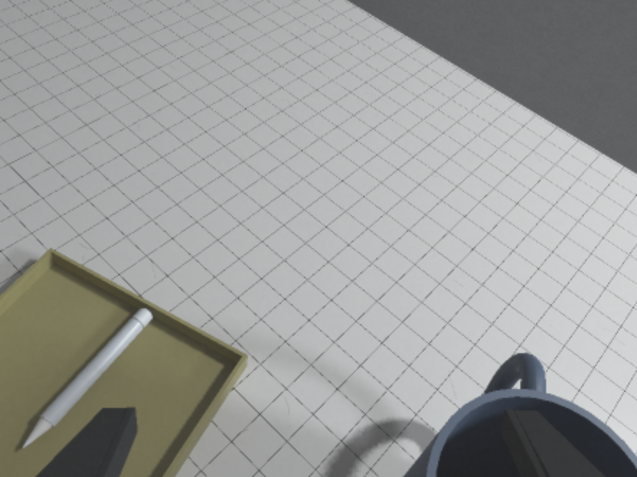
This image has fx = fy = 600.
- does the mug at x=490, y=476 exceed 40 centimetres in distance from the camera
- no
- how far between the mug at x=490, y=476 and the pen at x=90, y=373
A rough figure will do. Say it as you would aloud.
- twenty centimetres
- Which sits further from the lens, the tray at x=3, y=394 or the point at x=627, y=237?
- the point at x=627, y=237
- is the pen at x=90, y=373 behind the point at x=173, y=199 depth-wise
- no
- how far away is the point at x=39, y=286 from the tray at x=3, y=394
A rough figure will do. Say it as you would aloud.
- six centimetres
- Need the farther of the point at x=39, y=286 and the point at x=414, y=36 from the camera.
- the point at x=414, y=36
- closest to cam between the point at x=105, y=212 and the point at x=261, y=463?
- the point at x=261, y=463
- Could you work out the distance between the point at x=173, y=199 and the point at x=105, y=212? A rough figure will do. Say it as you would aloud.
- four centimetres
